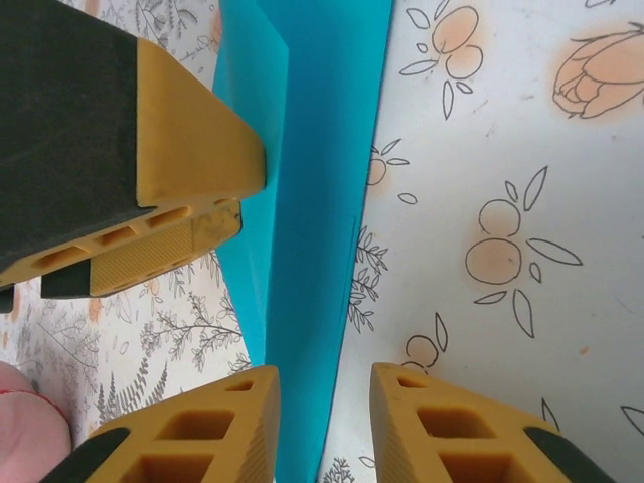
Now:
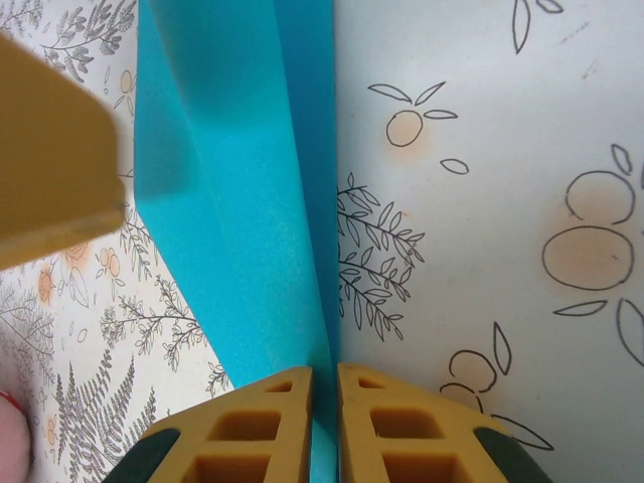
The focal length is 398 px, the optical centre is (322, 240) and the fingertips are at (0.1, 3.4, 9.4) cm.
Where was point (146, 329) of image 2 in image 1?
[178, 338]
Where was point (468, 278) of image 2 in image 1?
[417, 280]
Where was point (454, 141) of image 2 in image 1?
[407, 180]
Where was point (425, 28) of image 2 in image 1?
[388, 102]
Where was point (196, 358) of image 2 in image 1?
[219, 359]
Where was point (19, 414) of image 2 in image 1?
[64, 421]
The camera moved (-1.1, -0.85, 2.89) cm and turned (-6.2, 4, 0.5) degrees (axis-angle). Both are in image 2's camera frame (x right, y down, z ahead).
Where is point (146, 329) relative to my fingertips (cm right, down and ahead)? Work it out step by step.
In image 1: (178, 338)
Lens distortion: small
Corrected for the turn = (178, 338) rotated by (6.2, -4, -0.5) degrees = (150, 297)
Shift in y = 297 - 329 = -32 px
Pixels from centre = 297 - 240 = 57 px
Depth = (focal length * move down - pixels from centre * move ahead) / shift = (398 * (-0.85) - 57 * 2.89) / (-32) = (-338.3 - 164.73) / (-32) = -503.03 / (-32) = 15.7 cm
Right of the camera = (x - centre x) * depth / focal length = (146 - 322) * 15.7 / 398 = -6.9 cm
Down from the camera = (y - centre y) * depth / focal length = (329 - 240) * 15.7 / 398 = 3.5 cm
From the fingertips = (right, down, depth) - fingertips = (-6.9, 3.5, 15.7) - (0.1, 3.4, 9.4) = (-7.0, 0.1, 6.3) cm
Would closing now pinch that exact spot? no
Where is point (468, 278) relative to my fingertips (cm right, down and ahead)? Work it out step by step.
In image 1: (417, 280)
Lens distortion: small
Corrected for the turn = (417, 280) rotated by (6.2, -4, -0.5) degrees = (388, 236)
Shift in x = 388 - 468 = -80 px
Pixels from centre = 388 - 322 = 66 px
Depth = (focal length * move right - pixels from centre * move ahead) / shift = (398 * (-1.1) - 66 * 2.89) / (-80) = (-437.8 - 190.74) / (-80) = -628.54 / (-80) = 7.9 cm
Right of the camera = (x - centre x) * depth / focal length = (468 - 322) * 7.9 / 398 = 2.9 cm
Down from the camera = (y - centre y) * depth / focal length = (278 - 240) * 7.9 / 398 = 0.8 cm
From the fingertips = (right, down, depth) - fingertips = (2.9, 0.8, 7.9) - (0.1, 3.4, 9.4) = (2.8, -2.6, -1.5) cm
Would closing now pinch that exact spot? no
